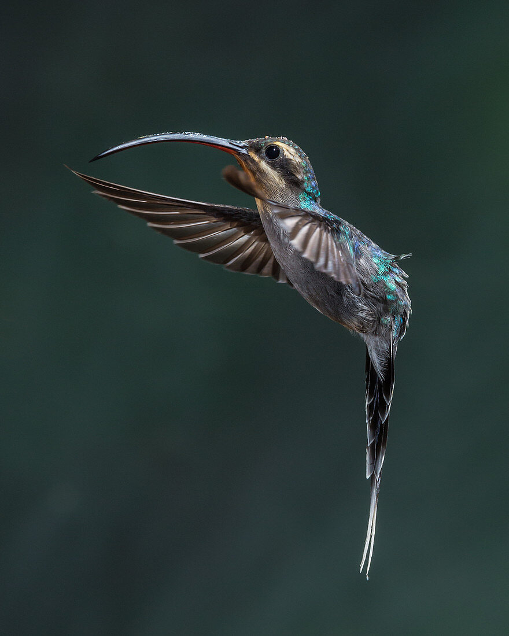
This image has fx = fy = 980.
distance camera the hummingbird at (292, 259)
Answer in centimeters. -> 23.6 centimeters.
